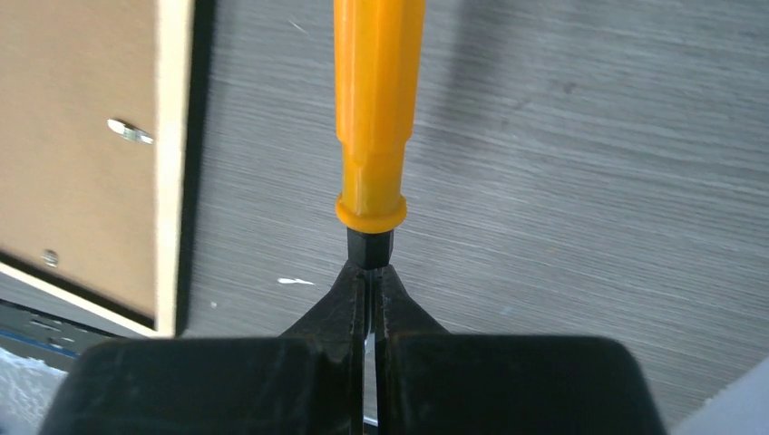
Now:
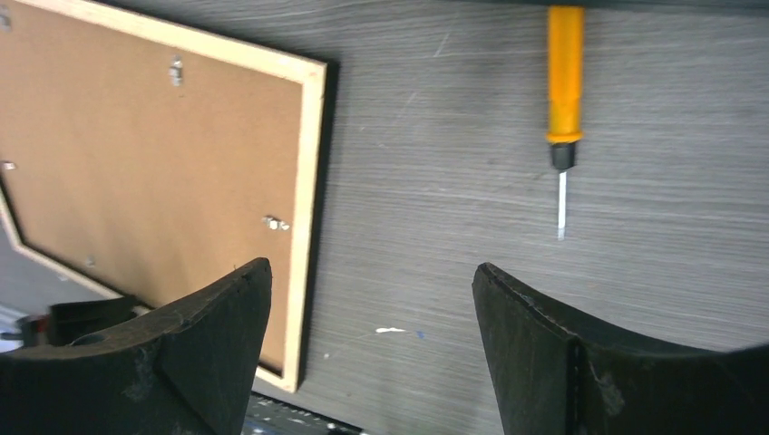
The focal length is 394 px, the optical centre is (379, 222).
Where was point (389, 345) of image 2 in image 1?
[293, 298]
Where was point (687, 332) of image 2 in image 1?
[639, 306]
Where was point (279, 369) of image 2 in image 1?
[152, 318]
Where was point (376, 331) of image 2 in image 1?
[278, 281]
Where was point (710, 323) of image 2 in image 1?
[666, 299]
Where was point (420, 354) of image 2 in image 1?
hidden
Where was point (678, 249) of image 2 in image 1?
[664, 218]
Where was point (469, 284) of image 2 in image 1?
[402, 236]
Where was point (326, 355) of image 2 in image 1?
[213, 304]
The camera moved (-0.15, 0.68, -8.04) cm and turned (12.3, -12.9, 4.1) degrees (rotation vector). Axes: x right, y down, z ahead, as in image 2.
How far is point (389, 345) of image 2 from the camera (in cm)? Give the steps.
Match in image 1: (293, 298)
Lens distortion: small
With the camera's turn undone = (293, 298) rotated by (-12.3, 12.9, -4.1) degrees = (390, 392)
Disparity in y = 392 - 345 = 47 px
Pixels from centre = 392 - 222 = 170 px
Depth = (focal length * move down - pixels from centre * move ahead) / disparity = (394 * 0.68 - 170 * (-8.04)) / 47 = (267.92 - (-1366.8)) / 47 = 1634.72 / 47 = 34.8 cm
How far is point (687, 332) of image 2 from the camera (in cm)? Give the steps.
Match in image 1: (639, 306)
Lens distortion: small
With the camera's turn undone = (639, 306) rotated by (-12.3, 12.9, -4.1) degrees = (833, 402)
Disparity in x = 833 - 687 = 146 px
Pixels from centre = 833 - 379 = 454 px
Depth = (focal length * move right - pixels from centre * move ahead) / disparity = (394 * (-0.15) - 454 * (-8.04)) / 146 = (-59.1 - (-3650.16)) / 146 = 3591.06 / 146 = 24.6 cm
